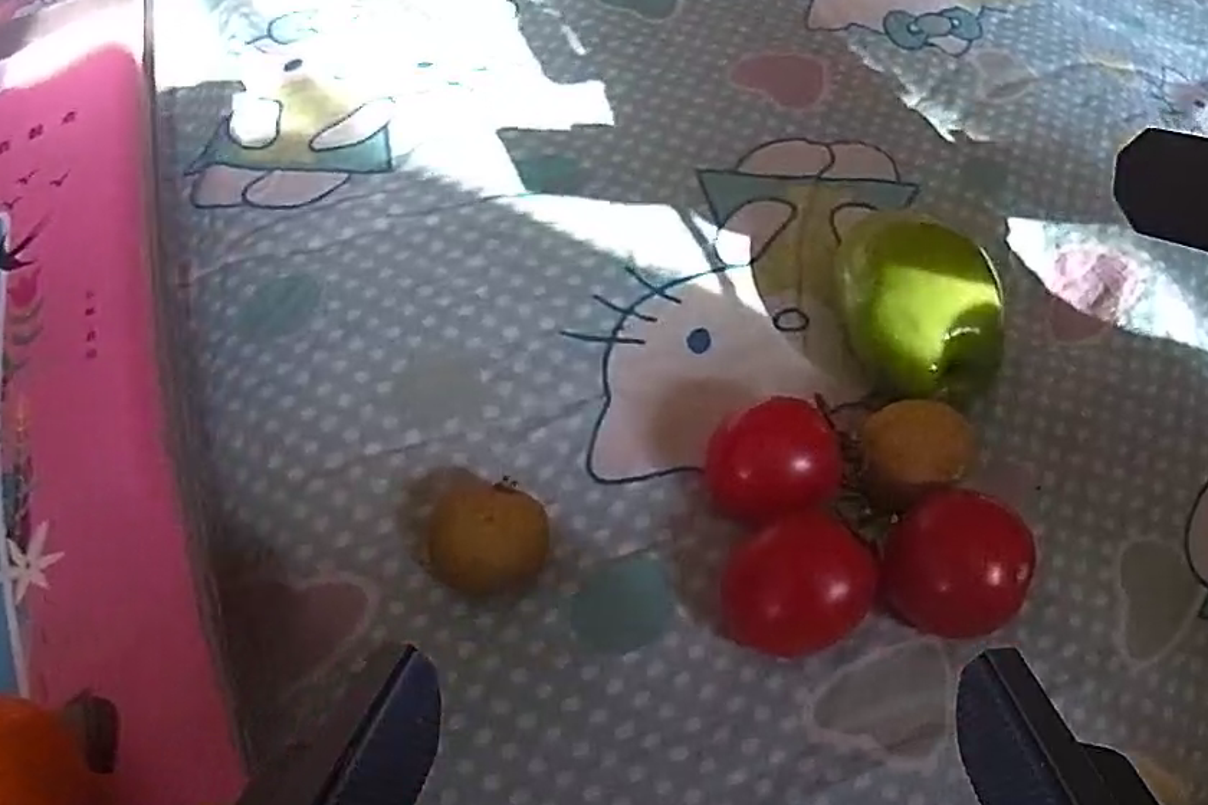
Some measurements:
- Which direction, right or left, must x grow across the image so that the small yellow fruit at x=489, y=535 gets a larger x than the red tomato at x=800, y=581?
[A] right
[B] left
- B
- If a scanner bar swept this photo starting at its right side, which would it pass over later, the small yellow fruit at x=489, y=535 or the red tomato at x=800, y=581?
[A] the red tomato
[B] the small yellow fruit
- B
